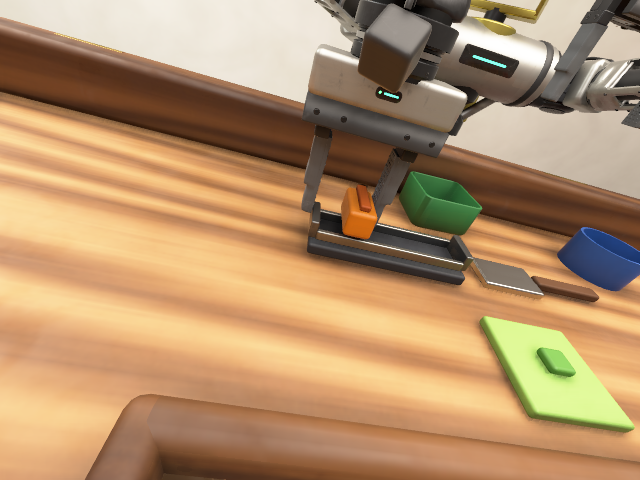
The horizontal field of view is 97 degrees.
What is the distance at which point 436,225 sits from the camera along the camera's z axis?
36.3 cm

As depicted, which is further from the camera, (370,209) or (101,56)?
(101,56)

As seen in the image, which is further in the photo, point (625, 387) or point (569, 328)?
point (569, 328)

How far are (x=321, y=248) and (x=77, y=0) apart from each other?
6.832 ft

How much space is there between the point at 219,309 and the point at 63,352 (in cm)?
8.1

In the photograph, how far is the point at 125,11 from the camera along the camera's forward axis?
1448mm

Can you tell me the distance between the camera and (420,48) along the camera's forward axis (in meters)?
0.127

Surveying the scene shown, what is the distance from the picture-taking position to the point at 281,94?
165.7 cm

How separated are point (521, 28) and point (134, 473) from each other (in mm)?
2095

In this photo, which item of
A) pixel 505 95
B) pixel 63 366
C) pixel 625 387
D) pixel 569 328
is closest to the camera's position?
pixel 63 366

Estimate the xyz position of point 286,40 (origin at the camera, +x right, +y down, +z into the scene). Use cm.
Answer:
(-17.8, -106.0, 150.4)

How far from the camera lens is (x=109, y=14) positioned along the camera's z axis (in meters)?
1.457

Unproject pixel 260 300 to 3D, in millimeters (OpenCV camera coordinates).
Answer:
(-44, 45, 210)

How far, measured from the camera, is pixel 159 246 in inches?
8.95

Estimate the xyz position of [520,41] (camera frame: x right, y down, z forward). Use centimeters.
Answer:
(39.9, -39.5, 56.4)

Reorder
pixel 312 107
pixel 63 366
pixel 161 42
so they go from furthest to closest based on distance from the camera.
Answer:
pixel 161 42, pixel 312 107, pixel 63 366

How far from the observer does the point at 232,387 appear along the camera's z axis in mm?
158

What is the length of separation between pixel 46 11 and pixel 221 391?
2259mm

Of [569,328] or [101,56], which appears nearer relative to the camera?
[569,328]

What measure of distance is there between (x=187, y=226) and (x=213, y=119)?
19.3cm

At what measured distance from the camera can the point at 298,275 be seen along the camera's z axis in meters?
0.241

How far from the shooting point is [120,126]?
14.96 inches

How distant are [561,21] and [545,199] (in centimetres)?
168.7
